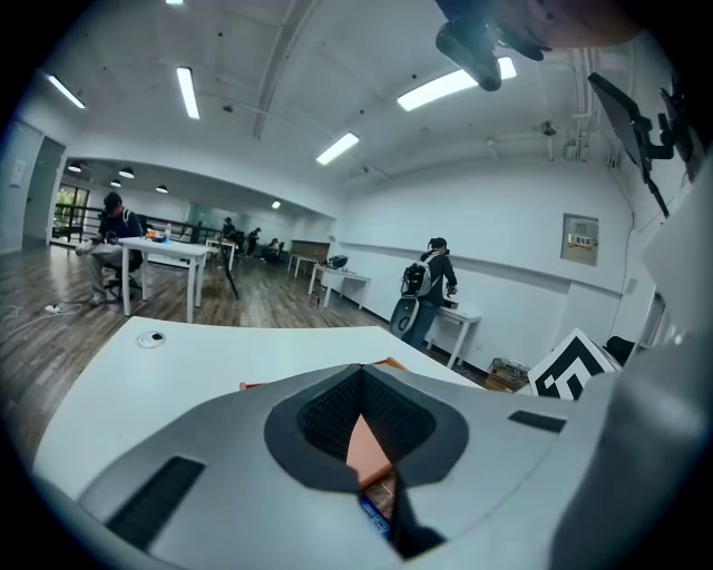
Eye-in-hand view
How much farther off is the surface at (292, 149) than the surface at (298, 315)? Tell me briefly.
Roughly 0.9 metres farther from the camera.
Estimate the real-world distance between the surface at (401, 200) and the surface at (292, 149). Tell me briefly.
Just about 2.9 metres.
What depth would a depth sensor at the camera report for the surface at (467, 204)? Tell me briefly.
The depth is 2.1 metres.
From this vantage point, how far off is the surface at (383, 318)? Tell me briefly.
Roughly 3.3 metres from the viewpoint.
